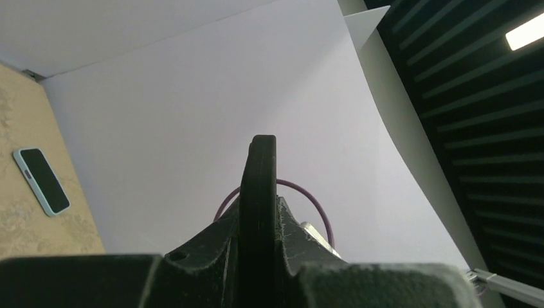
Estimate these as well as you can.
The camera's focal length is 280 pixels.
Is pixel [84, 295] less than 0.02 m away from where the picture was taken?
no

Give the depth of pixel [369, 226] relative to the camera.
0.826 m

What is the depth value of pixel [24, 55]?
0.683 m

